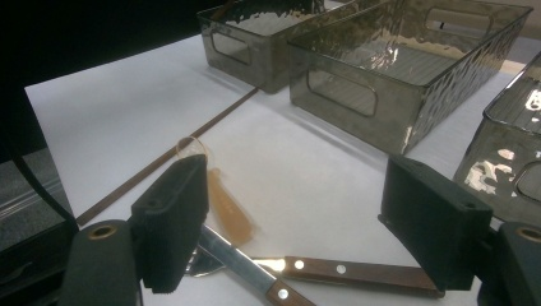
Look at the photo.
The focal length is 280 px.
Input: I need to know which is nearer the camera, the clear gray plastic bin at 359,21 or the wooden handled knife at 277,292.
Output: The wooden handled knife
